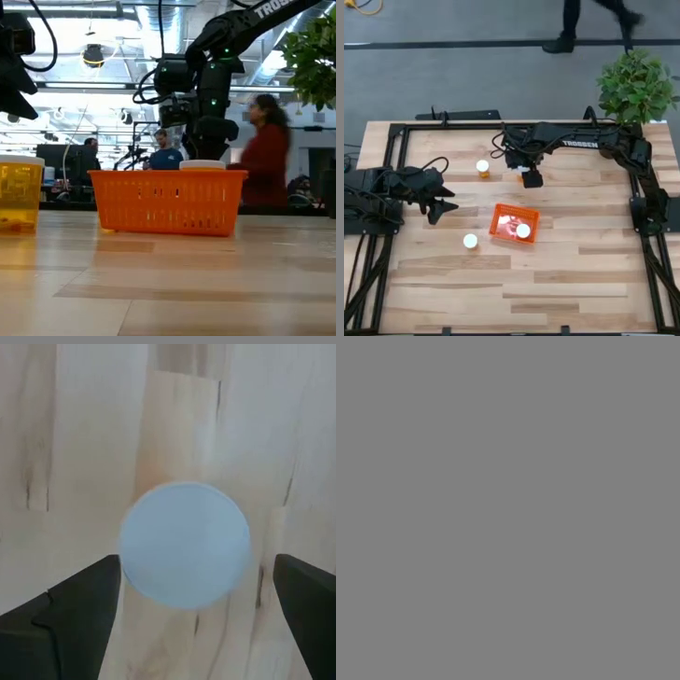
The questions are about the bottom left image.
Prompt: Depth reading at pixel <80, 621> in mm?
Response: 72 mm

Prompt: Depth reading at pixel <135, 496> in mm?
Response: 163 mm

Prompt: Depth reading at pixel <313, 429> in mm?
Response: 165 mm

